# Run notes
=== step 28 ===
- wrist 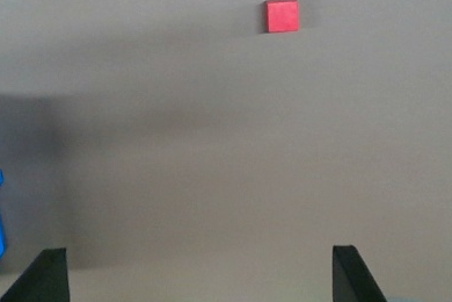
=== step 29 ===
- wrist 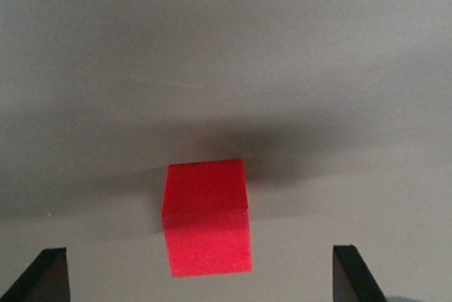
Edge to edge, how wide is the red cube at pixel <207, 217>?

3.4 centimeters

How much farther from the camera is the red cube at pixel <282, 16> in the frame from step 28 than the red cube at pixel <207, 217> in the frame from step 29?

34.5 centimeters

